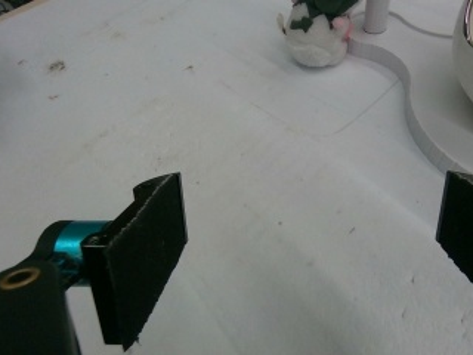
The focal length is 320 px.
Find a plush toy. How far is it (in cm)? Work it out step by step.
Pixel: (318, 27)
Opposite edges: (284, 33), (349, 33)
Apparent span = 349 - 284 = 65 px
Physical span ≈ 5.4 cm
Depth = focal length × physical span / apparent span = 320 × 5.4 / 65 = 26.6 cm
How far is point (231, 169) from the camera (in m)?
0.231
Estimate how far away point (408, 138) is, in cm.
23.1
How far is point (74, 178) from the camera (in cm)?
24.4
